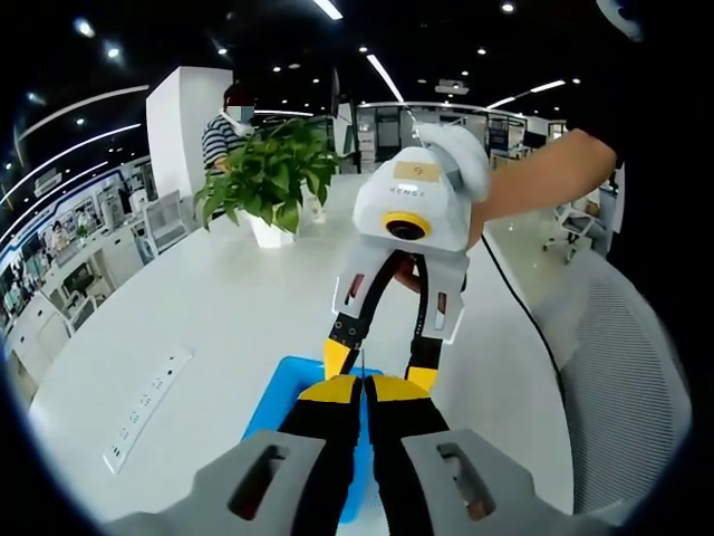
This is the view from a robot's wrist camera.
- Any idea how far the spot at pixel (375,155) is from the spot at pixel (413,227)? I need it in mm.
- 6496 mm
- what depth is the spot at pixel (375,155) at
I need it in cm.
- 586.6 cm
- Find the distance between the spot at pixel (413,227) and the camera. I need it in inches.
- 4.9 in
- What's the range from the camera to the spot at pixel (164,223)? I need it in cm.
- 170.9 cm
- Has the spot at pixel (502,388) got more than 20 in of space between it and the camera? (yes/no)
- no
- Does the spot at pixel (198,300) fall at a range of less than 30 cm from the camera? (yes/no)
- no
